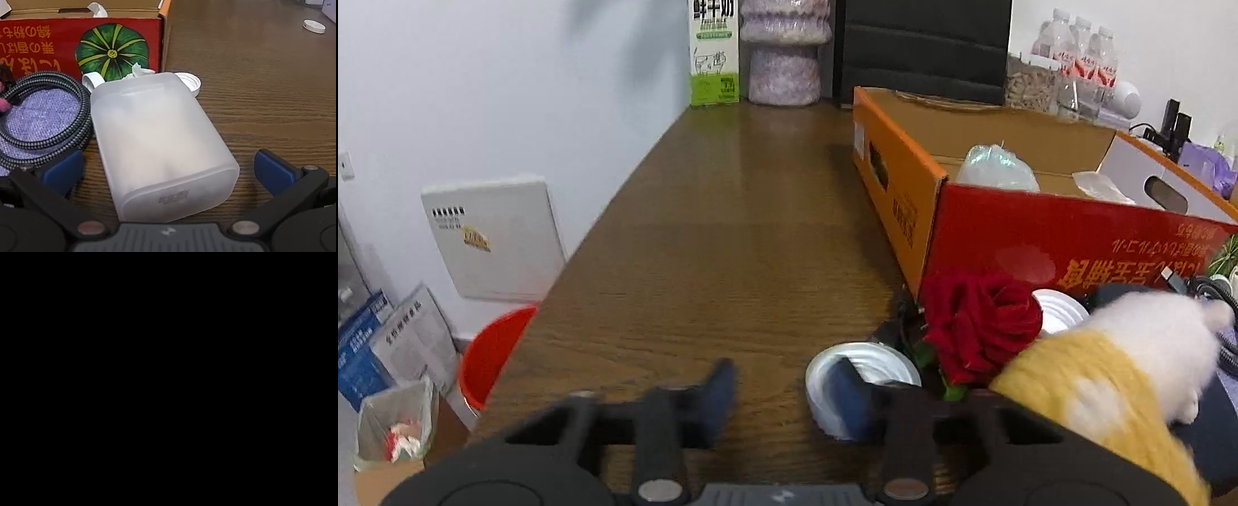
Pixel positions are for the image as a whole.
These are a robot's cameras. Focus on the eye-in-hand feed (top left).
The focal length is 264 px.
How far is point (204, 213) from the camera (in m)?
0.131
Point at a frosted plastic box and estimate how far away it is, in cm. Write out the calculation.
Location: (161, 144)
Edge pixels: (101, 159), (213, 125)
Apparent span = sqrt((213 - 101)^2 + (159 - 125)^2) = 117 px
Actual span: about 5.6 cm
Distance from the camera = focal length * actual span / apparent span = 264 * 5.6 / 117 = 12.6 cm
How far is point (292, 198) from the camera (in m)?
0.068
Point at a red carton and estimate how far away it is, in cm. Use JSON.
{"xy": [34, 41], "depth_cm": 19.4}
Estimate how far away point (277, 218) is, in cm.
5.9
